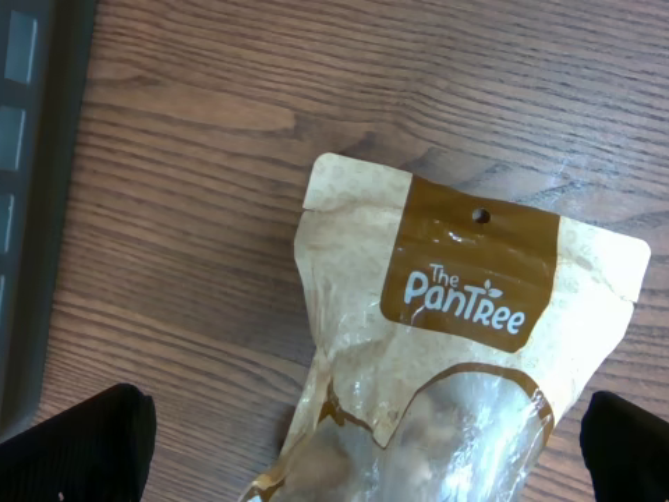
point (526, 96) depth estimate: 19.8 cm
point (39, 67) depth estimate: 19.7 cm
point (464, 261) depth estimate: 18.2 cm
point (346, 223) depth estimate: 19.3 cm
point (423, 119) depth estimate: 20.9 cm
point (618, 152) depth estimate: 19.3 cm
